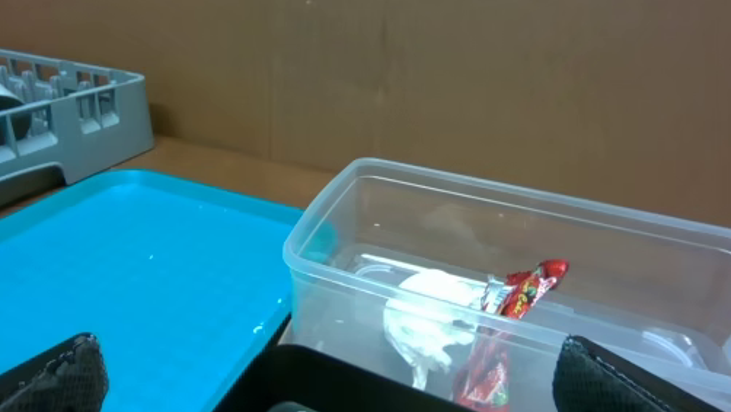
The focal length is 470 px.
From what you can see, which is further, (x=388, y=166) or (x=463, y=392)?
(x=388, y=166)

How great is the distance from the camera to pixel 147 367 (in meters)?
0.317

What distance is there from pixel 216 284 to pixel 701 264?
1.276 feet

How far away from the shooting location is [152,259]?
42.5 cm

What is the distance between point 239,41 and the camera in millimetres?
621

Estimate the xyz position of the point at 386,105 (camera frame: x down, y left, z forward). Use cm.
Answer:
(-12.9, -2.6, 60.5)

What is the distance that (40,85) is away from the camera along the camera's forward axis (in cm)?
63.2

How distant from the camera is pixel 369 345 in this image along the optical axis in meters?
0.306

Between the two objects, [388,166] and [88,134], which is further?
[88,134]

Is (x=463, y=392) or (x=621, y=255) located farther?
(x=621, y=255)

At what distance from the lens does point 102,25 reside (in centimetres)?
67.3

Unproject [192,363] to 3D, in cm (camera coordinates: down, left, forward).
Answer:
(11.0, 12.1, 32.6)

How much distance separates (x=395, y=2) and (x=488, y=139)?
19.8 centimetres

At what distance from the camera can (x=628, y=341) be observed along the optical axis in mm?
407

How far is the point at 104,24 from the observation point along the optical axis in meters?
0.672

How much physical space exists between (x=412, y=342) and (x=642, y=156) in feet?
1.322

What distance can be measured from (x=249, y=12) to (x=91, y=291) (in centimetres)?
40.3

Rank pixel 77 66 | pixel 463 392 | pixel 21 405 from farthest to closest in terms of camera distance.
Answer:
pixel 77 66
pixel 463 392
pixel 21 405

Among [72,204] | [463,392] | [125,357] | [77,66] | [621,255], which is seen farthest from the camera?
[77,66]

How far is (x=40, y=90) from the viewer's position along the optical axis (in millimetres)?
633

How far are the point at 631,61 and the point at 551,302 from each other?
10.74 inches

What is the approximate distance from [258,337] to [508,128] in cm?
38.5

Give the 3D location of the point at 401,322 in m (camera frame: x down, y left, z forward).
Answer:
(0.069, -0.021, 0.287)
